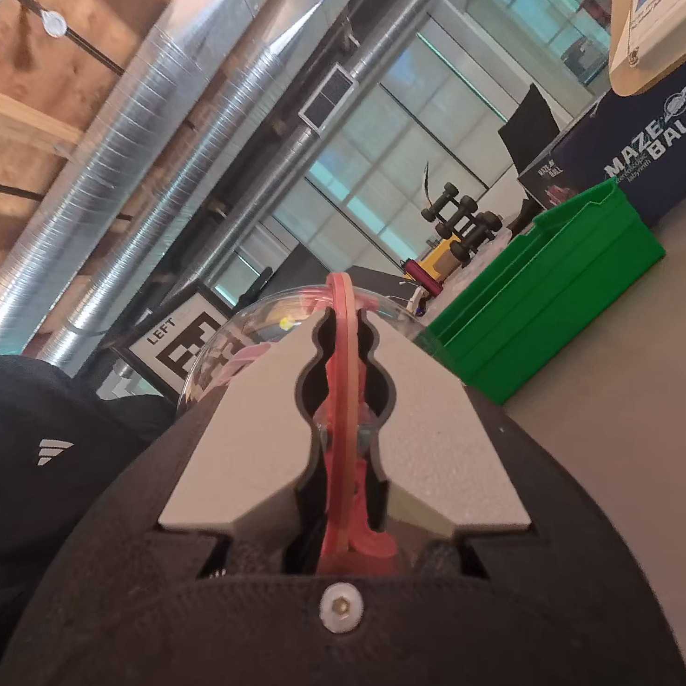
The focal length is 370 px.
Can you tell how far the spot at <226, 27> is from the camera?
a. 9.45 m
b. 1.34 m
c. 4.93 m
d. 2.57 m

d

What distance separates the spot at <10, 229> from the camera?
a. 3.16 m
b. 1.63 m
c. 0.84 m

a

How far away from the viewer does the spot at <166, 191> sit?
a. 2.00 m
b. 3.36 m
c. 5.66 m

b

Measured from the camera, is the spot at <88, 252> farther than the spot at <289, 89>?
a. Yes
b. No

b

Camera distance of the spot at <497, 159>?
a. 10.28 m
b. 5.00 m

b

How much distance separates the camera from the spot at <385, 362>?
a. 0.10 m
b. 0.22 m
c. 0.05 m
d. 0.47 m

a

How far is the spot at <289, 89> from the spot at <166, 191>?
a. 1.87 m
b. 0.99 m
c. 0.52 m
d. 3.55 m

a

